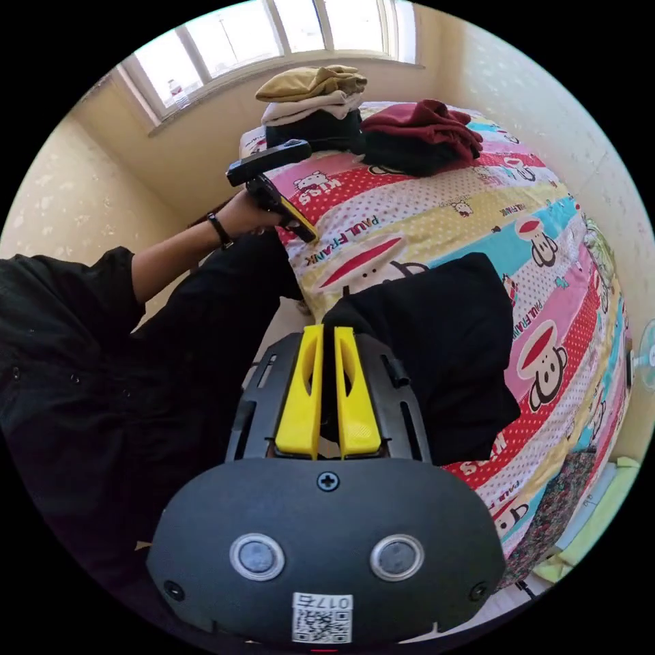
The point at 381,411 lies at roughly 6.9 cm from the camera.
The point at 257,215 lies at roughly 24.8 cm from the camera.
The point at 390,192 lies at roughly 32.9 cm from the camera.
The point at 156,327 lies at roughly 28.1 cm from the camera.
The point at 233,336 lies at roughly 33.4 cm from the camera.
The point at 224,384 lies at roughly 32.3 cm from the camera.
